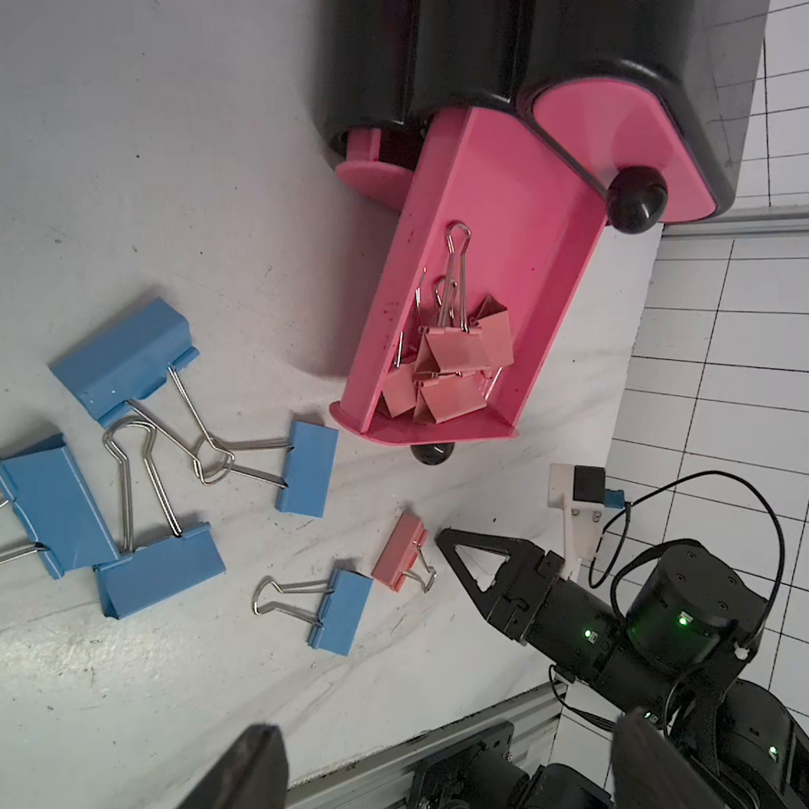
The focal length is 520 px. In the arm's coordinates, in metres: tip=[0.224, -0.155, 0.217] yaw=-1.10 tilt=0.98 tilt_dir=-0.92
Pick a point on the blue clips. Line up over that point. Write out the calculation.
Blue clips: at (53, 505)
Spot straight below the gripper: (21, 496)
Offset right in the picture ≈ 0.008 m
Offset up in the picture ≈ -0.006 m
Picture right, in the arm's axes = (cos(yaw), sin(yaw)) = (cos(-1.10), sin(-1.10)) = (0.454, -0.891)
Picture up, in the arm's axes = (-sin(yaw), cos(yaw)) = (0.891, 0.454)
Move = offset right * picture right + offset up * picture up = 0.008 * (0.454, -0.891) + (-0.006) * (0.891, 0.454) = (-0.002, -0.010) m
Goal = tip + move = (0.224, -0.155) + (-0.002, -0.010) = (0.222, -0.165) m
Length of the move = sqrt((-0.002)^2 + (-0.010)^2) = 0.010 m
Lined up to begin with (within 0.02 m)? 0.010 < 0.02, so yes
